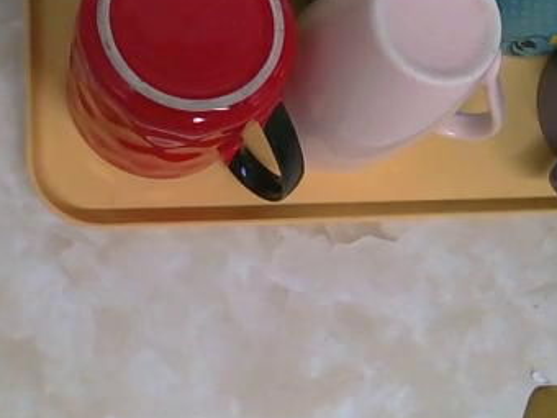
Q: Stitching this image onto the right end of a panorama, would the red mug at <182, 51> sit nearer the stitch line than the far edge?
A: yes
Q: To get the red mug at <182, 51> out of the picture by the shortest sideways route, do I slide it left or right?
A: left
